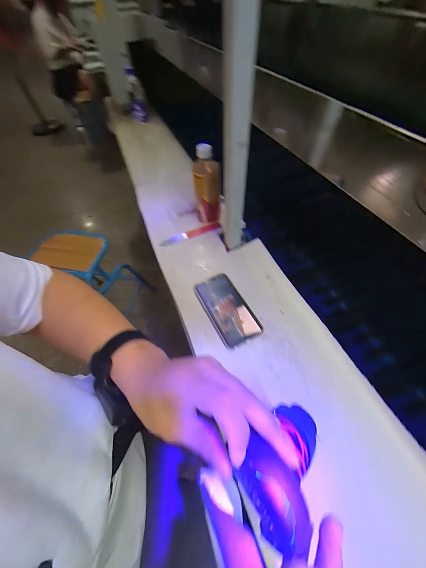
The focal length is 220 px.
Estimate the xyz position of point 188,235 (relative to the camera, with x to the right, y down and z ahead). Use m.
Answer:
(-0.067, -0.133, 0.604)

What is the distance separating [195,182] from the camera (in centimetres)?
54.7

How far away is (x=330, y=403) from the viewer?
34.0cm

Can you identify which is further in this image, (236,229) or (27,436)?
(236,229)

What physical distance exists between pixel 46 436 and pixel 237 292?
0.362 meters

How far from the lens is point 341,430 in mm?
318

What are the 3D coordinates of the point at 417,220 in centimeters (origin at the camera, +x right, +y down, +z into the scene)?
(58.6, -18.2, 62.6)

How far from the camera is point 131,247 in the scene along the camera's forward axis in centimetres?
156.9

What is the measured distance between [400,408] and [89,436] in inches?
20.53

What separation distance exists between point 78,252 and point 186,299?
25.82 inches

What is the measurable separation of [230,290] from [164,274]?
0.539 ft

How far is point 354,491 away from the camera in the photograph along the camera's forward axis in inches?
11.08

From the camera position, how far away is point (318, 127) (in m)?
0.395

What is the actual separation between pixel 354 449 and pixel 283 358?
14.9 cm

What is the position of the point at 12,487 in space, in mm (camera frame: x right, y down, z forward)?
(-172, 175, 188)

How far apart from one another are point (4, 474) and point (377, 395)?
18.12 inches

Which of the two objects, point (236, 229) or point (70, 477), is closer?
point (70, 477)

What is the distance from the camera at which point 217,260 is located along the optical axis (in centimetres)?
53.8

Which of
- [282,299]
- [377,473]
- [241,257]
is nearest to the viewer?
[377,473]

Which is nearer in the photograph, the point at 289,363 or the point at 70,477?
the point at 70,477

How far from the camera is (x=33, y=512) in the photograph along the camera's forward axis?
200 millimetres

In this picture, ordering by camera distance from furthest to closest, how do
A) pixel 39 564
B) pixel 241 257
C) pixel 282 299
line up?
pixel 241 257, pixel 282 299, pixel 39 564

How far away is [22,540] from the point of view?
188 mm
